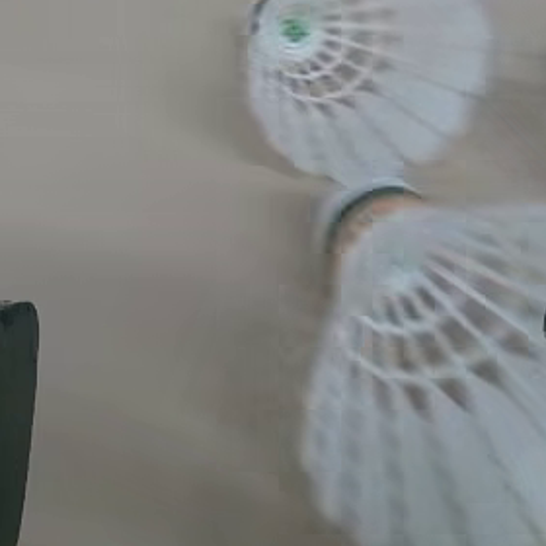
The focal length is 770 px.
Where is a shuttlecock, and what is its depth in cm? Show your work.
Location: (369, 38)
Endpoints: (249, 78), (488, 30)
Size in pixels = sqrt((488 - 249)**2 + (78 - 30)**2) = 244 px
Physical size ~ 6.7 cm
Depth = focal length * physical size / size in pixels = 770 * 6.7 / 244 = 21.1 cm
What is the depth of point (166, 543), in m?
0.12
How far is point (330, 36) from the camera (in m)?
0.21
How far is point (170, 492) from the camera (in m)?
0.13
